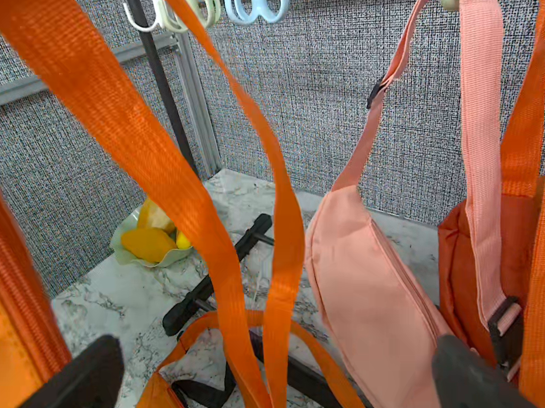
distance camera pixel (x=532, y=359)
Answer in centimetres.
26.7
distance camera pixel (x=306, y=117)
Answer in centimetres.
77.1
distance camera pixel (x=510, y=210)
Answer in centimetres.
28.9
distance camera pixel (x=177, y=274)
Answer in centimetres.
72.7
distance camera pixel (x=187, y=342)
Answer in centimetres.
57.6
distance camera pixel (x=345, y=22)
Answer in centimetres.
59.5
